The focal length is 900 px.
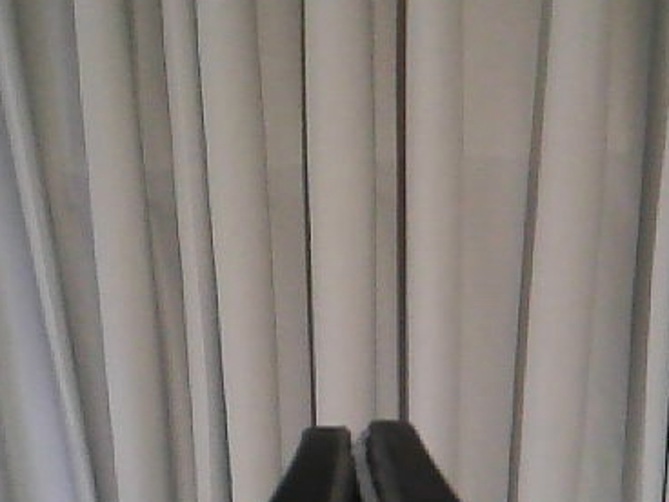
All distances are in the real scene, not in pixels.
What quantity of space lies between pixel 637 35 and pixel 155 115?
517mm

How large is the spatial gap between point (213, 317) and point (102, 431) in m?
0.20

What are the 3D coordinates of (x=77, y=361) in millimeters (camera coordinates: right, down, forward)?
(-296, 128, 1053)

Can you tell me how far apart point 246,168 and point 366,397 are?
0.31 metres

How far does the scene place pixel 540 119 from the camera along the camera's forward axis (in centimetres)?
95.6

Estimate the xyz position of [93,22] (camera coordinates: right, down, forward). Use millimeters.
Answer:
(-239, -228, 916)

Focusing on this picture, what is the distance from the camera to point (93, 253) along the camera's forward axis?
1.04 m

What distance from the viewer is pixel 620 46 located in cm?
95.6

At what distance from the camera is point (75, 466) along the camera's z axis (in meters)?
1.08

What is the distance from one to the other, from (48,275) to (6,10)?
0.28 meters

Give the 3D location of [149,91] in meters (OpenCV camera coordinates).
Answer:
(-0.193, -0.168, 0.962)

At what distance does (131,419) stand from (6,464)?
142 mm

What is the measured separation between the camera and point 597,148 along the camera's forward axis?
0.96 m

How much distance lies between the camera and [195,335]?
3.382 feet

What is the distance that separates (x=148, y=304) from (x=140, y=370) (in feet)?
0.26

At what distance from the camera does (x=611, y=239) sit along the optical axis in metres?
1.02

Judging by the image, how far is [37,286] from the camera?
1.03 meters

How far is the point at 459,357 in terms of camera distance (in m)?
1.05
